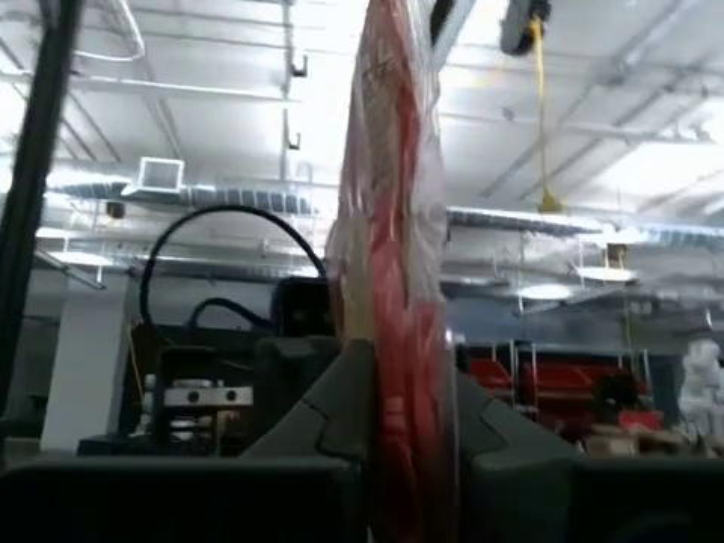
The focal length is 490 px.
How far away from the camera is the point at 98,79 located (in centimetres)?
281.1

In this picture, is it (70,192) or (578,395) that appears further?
(578,395)

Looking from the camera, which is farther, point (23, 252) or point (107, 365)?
point (107, 365)

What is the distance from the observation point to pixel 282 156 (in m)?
3.538

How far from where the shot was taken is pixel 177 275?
14.033ft

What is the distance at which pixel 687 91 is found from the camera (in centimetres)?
303.0

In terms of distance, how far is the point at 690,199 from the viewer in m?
4.035

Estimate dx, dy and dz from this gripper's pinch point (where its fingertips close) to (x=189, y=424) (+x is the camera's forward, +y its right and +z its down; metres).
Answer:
(0.150, -0.097, 0.064)

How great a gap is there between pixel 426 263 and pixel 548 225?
13.899ft

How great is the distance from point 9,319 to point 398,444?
611 millimetres

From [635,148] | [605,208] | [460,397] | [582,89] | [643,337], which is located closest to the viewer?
[460,397]

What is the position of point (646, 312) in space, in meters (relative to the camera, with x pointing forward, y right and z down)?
(4.845, 2.711, 0.398)

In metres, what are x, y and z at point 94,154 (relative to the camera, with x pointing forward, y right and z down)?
(3.529, -2.018, -0.881)

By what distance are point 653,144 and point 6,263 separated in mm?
3854

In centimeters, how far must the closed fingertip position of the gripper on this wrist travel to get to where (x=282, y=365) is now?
16.3

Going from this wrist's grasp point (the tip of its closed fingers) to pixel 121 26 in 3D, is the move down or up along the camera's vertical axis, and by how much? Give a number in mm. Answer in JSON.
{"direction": "up", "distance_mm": 1328}

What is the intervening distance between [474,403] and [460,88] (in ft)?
10.398

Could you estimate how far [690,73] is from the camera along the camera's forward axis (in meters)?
2.893

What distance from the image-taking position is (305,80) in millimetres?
2923

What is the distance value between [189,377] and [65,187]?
3971mm

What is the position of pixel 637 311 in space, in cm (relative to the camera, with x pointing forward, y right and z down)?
(484.2, 262.5, 38.4)

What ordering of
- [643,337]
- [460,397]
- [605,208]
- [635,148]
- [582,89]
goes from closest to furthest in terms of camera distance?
1. [460,397]
2. [582,89]
3. [635,148]
4. [605,208]
5. [643,337]

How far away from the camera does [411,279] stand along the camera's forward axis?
83mm

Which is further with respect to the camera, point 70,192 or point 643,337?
point 643,337

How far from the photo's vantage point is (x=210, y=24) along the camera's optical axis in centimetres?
256.6

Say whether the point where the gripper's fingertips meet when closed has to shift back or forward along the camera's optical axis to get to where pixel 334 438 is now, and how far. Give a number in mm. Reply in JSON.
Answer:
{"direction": "back", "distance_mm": 47}

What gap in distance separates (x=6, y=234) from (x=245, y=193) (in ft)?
10.642
